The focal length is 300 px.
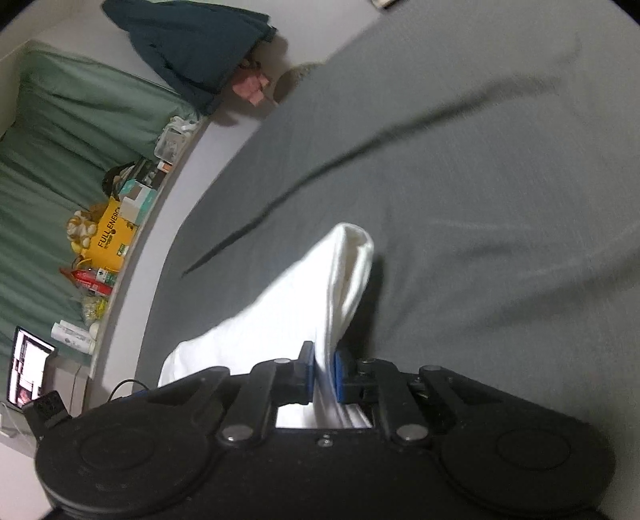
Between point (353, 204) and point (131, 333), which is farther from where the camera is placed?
point (131, 333)

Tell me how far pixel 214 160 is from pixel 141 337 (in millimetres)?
924

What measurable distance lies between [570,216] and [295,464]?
0.158 metres

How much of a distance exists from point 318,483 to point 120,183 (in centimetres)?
178.3

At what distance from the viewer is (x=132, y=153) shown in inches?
53.86

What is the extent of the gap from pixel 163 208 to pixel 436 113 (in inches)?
44.25

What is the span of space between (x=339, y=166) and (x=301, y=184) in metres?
0.064

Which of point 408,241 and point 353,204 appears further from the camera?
point 353,204

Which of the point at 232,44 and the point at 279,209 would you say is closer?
the point at 279,209

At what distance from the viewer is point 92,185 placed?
1.252 m

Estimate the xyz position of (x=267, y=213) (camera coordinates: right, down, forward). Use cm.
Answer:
(-7.9, -8.7, 37.7)

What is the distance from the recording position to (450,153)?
0.185 m

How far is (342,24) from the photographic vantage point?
121.0 cm

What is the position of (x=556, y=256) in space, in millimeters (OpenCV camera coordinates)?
(110, -11, 113)

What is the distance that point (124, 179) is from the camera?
51.47 inches

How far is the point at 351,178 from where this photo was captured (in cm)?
26.3

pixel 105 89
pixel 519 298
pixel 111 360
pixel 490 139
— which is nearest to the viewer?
pixel 519 298

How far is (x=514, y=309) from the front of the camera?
0.401 feet

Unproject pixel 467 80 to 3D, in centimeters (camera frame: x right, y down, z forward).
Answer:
(12.1, -17.3, 19.3)

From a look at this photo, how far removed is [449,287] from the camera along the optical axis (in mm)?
154

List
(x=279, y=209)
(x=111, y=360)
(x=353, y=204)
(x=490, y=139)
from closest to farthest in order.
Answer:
(x=490, y=139) → (x=353, y=204) → (x=279, y=209) → (x=111, y=360)

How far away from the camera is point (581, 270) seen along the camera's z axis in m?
0.101

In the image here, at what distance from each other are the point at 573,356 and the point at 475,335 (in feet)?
0.171
